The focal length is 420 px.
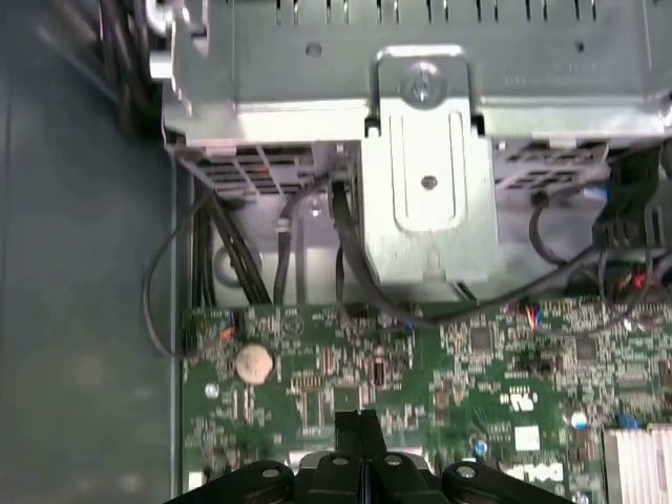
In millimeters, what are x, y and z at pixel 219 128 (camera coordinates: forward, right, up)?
(154, -42, 47)

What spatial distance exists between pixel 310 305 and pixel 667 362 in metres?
0.198

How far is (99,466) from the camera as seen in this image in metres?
0.149

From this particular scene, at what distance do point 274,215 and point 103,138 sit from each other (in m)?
0.106

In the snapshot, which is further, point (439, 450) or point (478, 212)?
point (439, 450)

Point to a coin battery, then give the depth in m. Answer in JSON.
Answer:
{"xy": [253, 362], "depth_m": 0.219}

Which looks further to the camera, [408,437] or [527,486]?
[408,437]

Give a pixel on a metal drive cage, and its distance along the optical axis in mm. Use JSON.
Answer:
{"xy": [425, 158], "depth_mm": 151}

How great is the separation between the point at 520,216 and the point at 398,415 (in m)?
0.135

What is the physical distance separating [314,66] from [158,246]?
11.3cm

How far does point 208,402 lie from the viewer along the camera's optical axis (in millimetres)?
223

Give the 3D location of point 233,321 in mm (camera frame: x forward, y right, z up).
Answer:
(209, -50, -33)

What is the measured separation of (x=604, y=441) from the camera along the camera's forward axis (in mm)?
220

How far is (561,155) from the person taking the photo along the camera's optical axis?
7.20 inches

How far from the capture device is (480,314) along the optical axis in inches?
8.93

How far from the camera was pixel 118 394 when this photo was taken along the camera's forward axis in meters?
0.163

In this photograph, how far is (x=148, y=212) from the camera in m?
0.194

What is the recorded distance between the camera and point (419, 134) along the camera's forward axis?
0.152m

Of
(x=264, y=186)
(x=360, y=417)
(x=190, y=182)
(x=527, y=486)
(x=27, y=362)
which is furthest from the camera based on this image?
(x=190, y=182)
